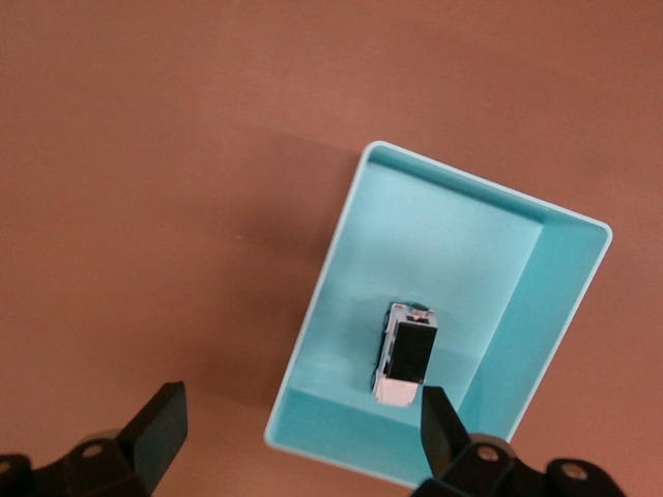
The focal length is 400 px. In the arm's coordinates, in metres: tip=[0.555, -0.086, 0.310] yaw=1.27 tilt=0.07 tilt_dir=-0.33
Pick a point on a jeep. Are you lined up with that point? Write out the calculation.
Jeep: at (406, 355)
Going straight down, the gripper lands at: (320, 272)
Error right in the image ≈ 0.090 m
Error up in the image ≈ -0.106 m
Image right, in the arm's axes = (cos(yaw), sin(yaw)) = (cos(1.27), sin(1.27)) = (0.296, 0.955)
Image up, in the arm's axes = (-sin(yaw), cos(yaw)) = (-0.955, 0.296)
Move = error right · image right + error up · image up = 0.090 · (0.296, 0.955) + (-0.106) · (-0.955, 0.296) = (0.128, 0.055) m
New position = tip + move = (0.555, -0.086) + (0.128, 0.055) = (0.683, -0.031) m
Distance to move = √(0.128² + 0.055²) = 0.139 m
Lined up (within 0.02 m)? 0.139 ≥ 0.02, so no
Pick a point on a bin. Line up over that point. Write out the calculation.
Bin: at (528, 312)
Going straight down, the gripper lands at: (320, 272)
Error right in the image ≈ 0.225 m
Error up in the image ≈ -0.060 m
Image right, in the arm's axes = (cos(yaw), sin(yaw)) = (cos(1.27), sin(1.27)) = (0.296, 0.955)
Image up, in the arm's axes = (-sin(yaw), cos(yaw)) = (-0.955, 0.296)
Move = error right · image right + error up · image up = 0.225 · (0.296, 0.955) + (-0.060) · (-0.955, 0.296) = (0.124, 0.197) m
New position = tip + move = (0.555, -0.086) + (0.124, 0.197) = (0.679, 0.111) m
Distance to move = √(0.124² + 0.197²) = 0.233 m
Lined up to begin with (within 0.02 m)? 0.233 ≥ 0.02, so no
